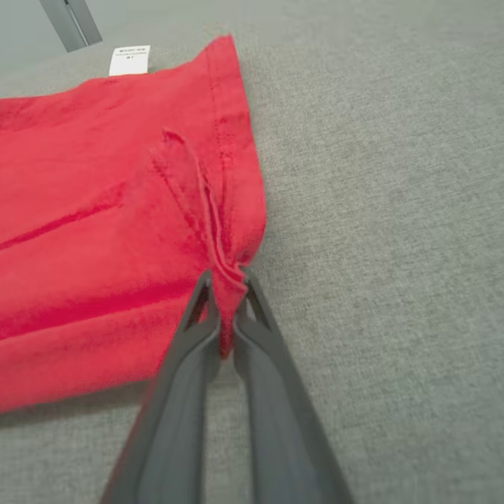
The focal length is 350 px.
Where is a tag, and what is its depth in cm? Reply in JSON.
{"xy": [129, 57], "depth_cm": 23.5}
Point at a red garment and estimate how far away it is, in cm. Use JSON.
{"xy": [10, 246], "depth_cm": 15.8}
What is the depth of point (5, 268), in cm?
14.8
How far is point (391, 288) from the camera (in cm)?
12.0
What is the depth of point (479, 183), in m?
0.135
